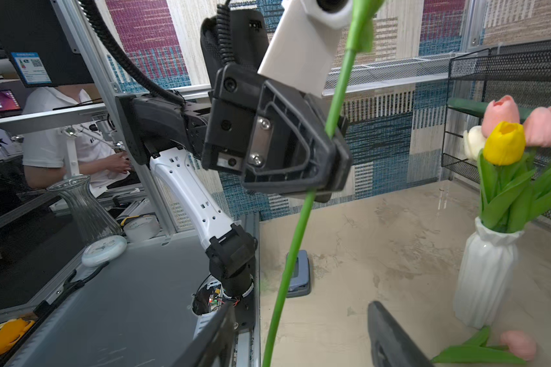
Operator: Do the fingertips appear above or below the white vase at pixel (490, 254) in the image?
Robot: In the image, the fingertips are below the white vase at pixel (490, 254).
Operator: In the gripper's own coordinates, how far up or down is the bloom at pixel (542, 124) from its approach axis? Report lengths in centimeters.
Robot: For the arm to point straight at the bloom at pixel (542, 124), its up/down shift in gripper coordinates is 4.2 centimeters up.
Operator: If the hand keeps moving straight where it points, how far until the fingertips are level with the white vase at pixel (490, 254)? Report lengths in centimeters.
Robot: Roughly 18.2 centimeters.
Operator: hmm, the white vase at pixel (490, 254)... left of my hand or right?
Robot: Right, no doubt.
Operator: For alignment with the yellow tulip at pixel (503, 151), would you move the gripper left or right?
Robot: Right for the yellow tulip at pixel (503, 151).
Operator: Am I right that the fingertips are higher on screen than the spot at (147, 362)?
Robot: Yes.
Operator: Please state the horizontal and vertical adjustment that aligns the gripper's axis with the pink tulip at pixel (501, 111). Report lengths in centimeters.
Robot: It's 22.0 centimeters right and 5.5 centimeters up in the gripper's frame.
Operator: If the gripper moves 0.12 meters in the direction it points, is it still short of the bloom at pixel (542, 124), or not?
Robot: yes
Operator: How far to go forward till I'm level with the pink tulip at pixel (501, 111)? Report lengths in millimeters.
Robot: About 195 millimeters along the axis.
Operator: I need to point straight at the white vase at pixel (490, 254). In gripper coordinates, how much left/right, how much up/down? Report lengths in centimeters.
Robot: Move 26.7 centimeters right and 12.5 centimeters down.
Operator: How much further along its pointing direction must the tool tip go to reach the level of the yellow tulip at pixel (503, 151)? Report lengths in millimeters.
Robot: About 169 millimeters, forward only.
